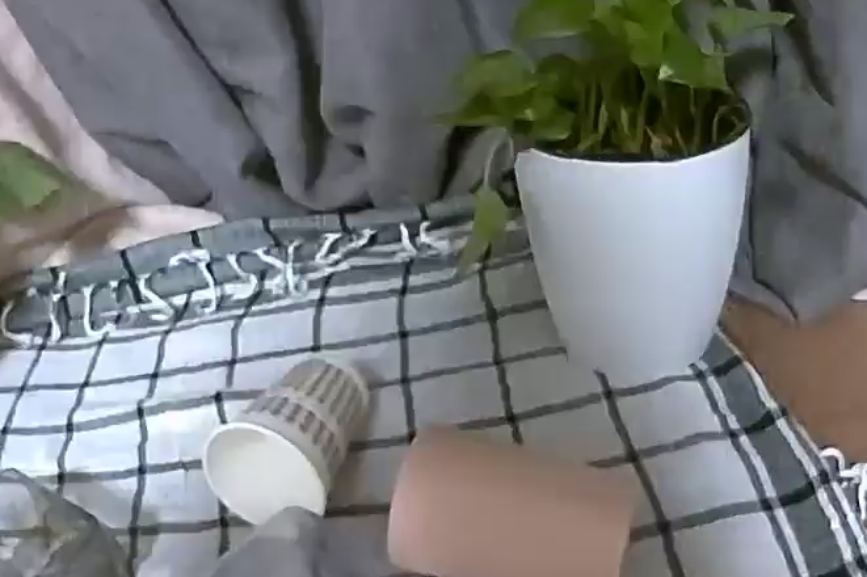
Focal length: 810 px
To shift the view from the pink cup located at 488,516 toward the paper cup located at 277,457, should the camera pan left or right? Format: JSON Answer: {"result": "left"}
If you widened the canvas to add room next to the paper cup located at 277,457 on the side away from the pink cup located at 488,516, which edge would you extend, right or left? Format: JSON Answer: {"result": "left"}
